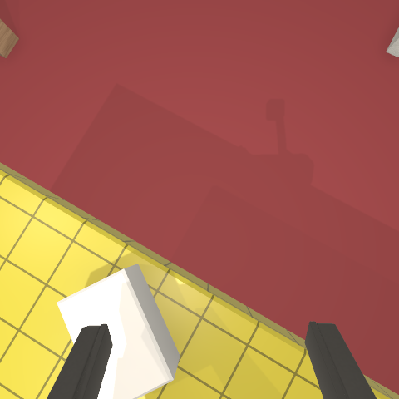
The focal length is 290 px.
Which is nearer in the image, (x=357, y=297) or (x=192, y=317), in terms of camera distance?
(x=192, y=317)

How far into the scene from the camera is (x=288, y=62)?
3.647 feet

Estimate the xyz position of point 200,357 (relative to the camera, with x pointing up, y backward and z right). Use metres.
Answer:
(-0.078, -0.144, 0.001)

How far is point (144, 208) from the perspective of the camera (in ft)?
3.476

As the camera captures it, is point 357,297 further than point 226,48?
No

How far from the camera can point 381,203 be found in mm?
1028

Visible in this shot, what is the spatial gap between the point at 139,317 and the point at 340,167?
3.556ft

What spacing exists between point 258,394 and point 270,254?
0.911m

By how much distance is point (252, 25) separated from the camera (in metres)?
1.138

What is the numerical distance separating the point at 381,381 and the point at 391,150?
2.575 feet

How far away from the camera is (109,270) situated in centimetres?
15.2

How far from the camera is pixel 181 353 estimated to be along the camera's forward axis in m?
0.145

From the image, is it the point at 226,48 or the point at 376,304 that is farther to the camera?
the point at 226,48

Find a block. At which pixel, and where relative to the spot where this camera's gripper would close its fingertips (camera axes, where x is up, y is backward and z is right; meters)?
(130,331), offset (-0.010, -0.022, -0.032)

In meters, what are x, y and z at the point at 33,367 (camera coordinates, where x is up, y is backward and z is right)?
(-0.085, -0.147, -0.084)

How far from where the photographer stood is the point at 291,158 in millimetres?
1062

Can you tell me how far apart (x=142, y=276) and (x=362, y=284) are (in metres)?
1.060

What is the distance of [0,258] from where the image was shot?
0.509 ft
